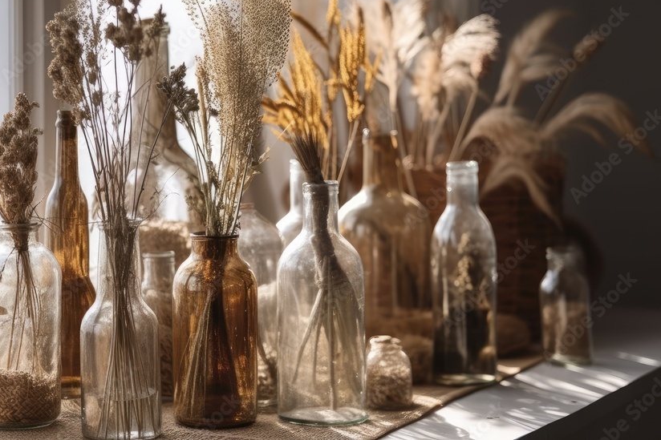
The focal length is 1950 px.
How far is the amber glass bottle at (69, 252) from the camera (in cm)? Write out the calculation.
Edges: (56, 116), (78, 391)
Actual size ≈ 27.5 cm
Size in the image = √((78 − 56)² + (391 − 116)²) = 276 px
Distance = focal length × actual size / size in the image = 1950 × 27.5 / 276 = 194.3 cm
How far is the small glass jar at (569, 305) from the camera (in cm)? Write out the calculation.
Edges: (563, 246), (567, 363)
Actual size ≈ 13.2 cm
Size in the image = √((567 − 563)² + (363 − 246)²) = 117 px
Distance = focal length × actual size / size in the image = 1950 × 13.2 / 117 = 220.0 cm
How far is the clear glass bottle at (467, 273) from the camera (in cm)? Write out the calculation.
Edges: (460, 160), (467, 384)
Actual size ≈ 23.9 cm
Size in the image = √((467 − 460)² + (384 − 160)²) = 224 px
Distance = focal length × actual size / size in the image = 1950 × 23.9 / 224 = 208.1 cm
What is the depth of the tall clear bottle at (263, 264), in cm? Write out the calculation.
Edges: (259, 214), (259, 407)
Actual size ≈ 20.0 cm
Size in the image = 407 − 214 = 193 px
Distance = focal length × actual size / size in the image = 1950 × 20.0 / 193 = 202.1 cm
